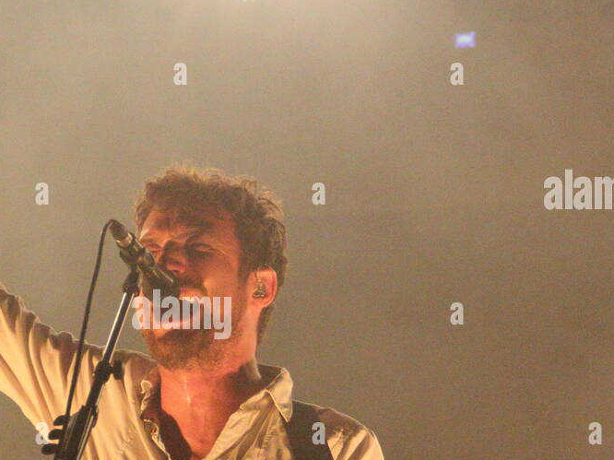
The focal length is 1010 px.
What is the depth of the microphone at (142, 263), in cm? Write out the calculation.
Opposite edges: (108, 222), (174, 295)
True size across the line of sight ≈ 29.4 cm
Size in the image = √((174 - 108)² + (295 - 222)²) = 98 px
Depth = focal length × true size / size in the image = 1010 × 29.4 / 98 = 303.0 cm
